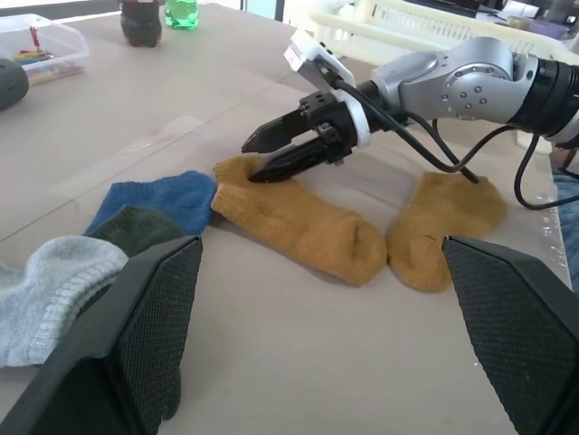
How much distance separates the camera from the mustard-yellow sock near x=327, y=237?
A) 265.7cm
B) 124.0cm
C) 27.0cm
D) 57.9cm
C) 27.0cm

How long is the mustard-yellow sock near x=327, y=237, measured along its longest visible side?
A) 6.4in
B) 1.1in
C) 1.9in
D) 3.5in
A) 6.4in

